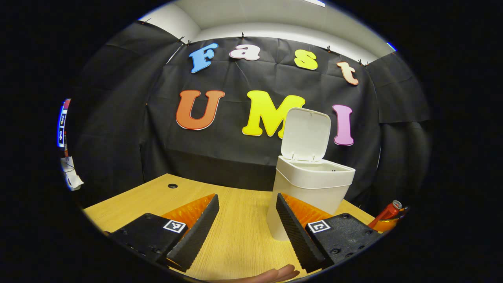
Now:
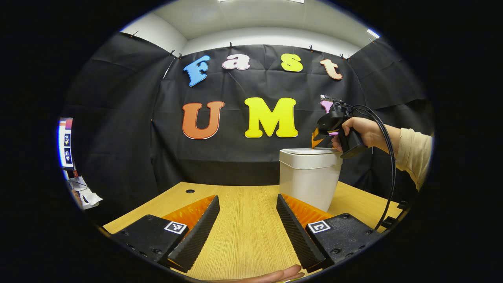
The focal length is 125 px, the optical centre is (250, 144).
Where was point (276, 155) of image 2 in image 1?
[273, 158]
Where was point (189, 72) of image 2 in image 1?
[193, 58]
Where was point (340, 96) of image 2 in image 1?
[354, 102]
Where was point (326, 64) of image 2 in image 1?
[343, 66]
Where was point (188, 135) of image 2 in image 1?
[180, 124]
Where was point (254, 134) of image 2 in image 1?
[253, 131]
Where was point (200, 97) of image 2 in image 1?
[200, 85]
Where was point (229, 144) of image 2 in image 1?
[223, 140]
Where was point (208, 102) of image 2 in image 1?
[208, 91]
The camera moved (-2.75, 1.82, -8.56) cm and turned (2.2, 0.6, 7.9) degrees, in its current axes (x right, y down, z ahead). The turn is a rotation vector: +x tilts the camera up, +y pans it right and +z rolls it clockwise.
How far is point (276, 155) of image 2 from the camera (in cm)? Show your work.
Same point in image 1: (273, 158)
Lens distortion: small
Without the rotation = (273, 158) rotated by (-2.2, -0.6, -7.9) degrees = (274, 160)
Shift in y = 160 - 155 = 5 px, too small to triangulate
Estimated depth ≈ 74.1 cm
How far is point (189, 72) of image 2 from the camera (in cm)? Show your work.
Same point in image 1: (193, 58)
Lens distortion: too large to triangulate
Estimated depth ≈ 74.2 cm
